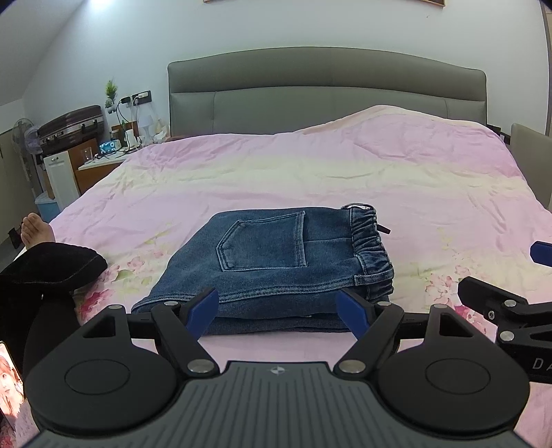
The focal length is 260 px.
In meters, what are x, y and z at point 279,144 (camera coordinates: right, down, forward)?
(0.009, -0.309, 0.898)

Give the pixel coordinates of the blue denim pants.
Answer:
(276,262)

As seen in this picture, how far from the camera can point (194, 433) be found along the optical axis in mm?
37

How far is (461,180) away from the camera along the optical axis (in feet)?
2.144

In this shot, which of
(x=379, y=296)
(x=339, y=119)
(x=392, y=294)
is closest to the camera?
(x=379, y=296)

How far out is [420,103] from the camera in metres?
1.020

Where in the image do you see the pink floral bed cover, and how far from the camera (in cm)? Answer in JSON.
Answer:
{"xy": [311, 172], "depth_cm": 71.1}

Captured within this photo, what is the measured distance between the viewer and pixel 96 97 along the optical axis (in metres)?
1.373

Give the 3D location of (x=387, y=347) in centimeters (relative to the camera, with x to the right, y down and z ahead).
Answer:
(3.5, 3.7, 7.0)

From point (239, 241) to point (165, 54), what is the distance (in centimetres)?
152.4

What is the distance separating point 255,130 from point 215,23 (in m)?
0.748

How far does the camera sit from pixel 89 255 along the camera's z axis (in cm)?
36.6

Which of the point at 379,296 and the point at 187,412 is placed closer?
the point at 187,412

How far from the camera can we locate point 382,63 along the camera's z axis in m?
1.008

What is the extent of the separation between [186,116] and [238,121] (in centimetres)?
32.4

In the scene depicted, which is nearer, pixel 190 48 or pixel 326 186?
pixel 326 186

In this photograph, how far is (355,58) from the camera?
102.5cm

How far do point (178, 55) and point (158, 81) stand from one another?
0.217 metres

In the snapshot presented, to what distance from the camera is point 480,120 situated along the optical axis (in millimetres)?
974

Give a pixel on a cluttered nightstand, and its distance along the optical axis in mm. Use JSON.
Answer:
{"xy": [104, 155], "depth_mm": 1355}

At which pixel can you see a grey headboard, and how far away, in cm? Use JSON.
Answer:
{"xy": [328, 93], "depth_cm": 110.4}
